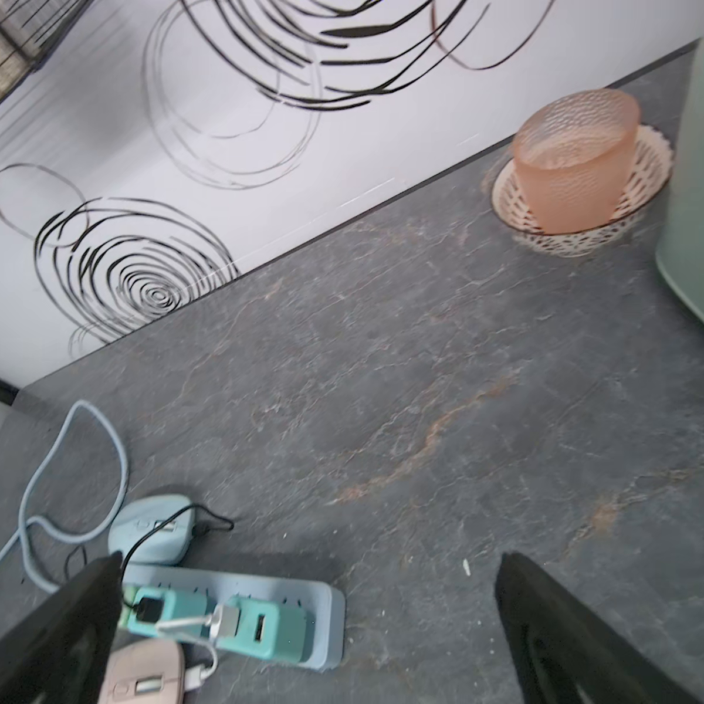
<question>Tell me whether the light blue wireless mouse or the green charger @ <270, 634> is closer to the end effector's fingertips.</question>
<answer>The green charger.</answer>
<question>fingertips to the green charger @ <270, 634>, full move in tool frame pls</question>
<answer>Left: 0.9 inches, then down: 5.6 inches, then forward: 2.7 inches.</answer>
